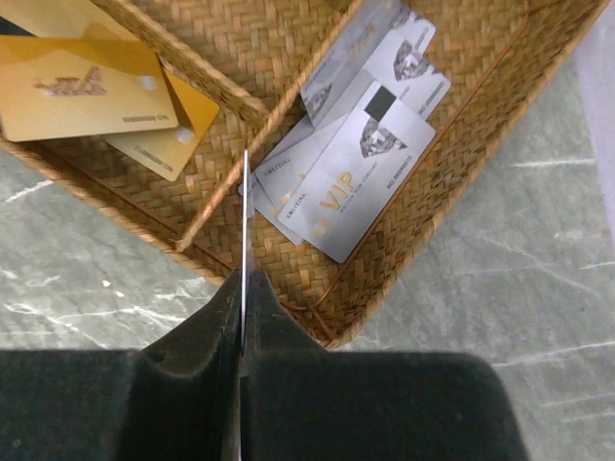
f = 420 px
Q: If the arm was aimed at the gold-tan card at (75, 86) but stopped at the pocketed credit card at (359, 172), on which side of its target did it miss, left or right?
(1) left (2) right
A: 2
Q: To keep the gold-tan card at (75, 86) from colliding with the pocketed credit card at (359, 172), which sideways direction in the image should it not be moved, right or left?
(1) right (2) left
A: 1
